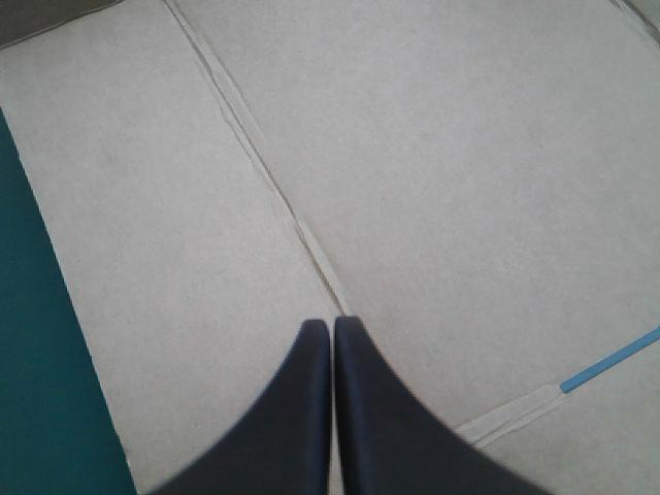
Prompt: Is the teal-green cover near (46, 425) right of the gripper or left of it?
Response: left

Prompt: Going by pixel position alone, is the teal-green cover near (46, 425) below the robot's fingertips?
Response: yes

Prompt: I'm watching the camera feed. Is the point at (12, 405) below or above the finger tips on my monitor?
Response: below

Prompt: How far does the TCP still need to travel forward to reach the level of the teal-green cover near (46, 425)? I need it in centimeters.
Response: 8

